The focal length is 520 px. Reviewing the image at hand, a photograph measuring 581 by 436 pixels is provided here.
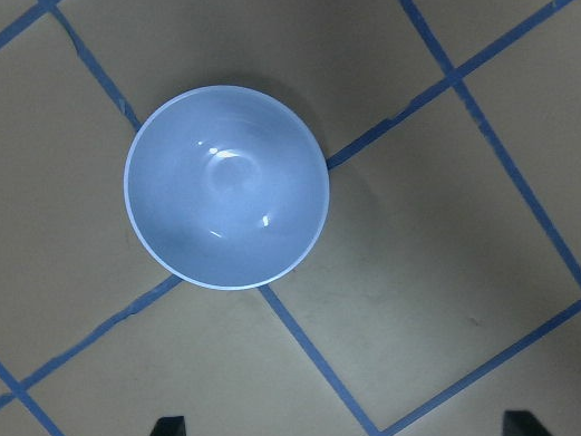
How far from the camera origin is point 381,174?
1.479 ft

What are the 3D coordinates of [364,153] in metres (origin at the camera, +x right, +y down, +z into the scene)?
(0.064, -0.056, 0.448)

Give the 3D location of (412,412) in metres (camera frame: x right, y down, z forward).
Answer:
(0.115, 0.184, 0.480)

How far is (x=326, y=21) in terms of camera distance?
0.434 meters

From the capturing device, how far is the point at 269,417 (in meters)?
0.479

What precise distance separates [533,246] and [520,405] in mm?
153

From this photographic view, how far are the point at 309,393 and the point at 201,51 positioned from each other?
0.317m

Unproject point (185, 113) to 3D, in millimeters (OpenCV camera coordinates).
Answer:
(-78, -78, 389)

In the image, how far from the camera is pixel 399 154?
44.9 centimetres

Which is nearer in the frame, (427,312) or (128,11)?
(128,11)

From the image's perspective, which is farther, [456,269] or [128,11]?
[456,269]

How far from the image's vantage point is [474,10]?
43.4 cm

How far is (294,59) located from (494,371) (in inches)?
13.23

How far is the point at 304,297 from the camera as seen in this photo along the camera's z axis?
46.4 centimetres

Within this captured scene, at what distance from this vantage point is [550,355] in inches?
18.65

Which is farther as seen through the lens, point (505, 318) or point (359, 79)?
point (505, 318)

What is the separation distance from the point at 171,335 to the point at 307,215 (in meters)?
0.173

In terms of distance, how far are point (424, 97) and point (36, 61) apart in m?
0.324

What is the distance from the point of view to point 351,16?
1.422ft

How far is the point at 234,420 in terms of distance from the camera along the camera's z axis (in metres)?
0.478

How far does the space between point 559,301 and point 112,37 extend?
17.87 inches
